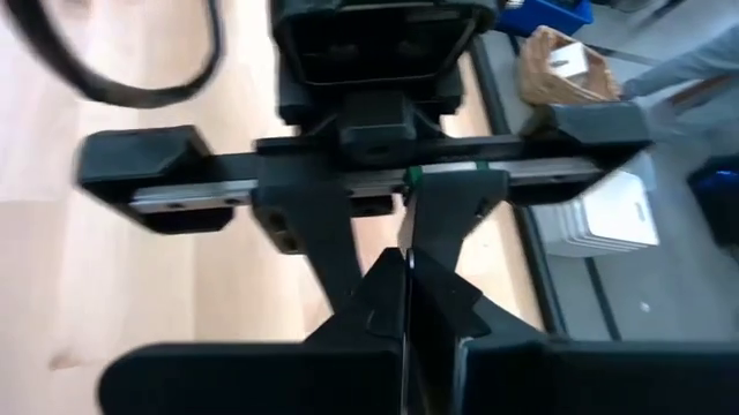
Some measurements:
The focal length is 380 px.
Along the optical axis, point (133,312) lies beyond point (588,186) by 14.7 centimetres.
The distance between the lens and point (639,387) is 3.5 centimetres.
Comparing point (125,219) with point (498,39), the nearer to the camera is point (125,219).
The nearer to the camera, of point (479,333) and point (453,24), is point (479,333).
